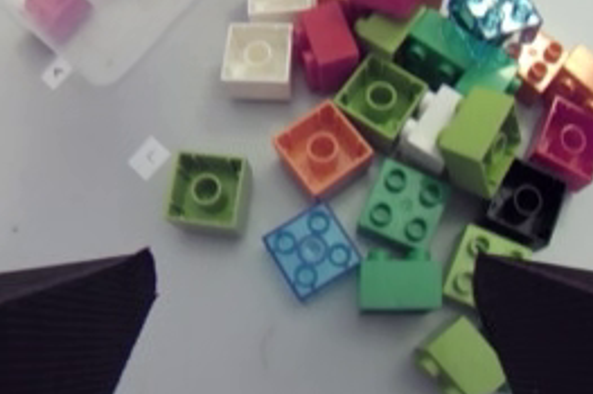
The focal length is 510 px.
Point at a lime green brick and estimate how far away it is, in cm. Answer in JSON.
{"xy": [456, 359], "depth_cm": 17.3}
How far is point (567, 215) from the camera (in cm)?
22.2
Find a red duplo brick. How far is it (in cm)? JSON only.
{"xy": [325, 46], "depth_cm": 22.7}
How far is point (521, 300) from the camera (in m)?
0.082
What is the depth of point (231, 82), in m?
0.234
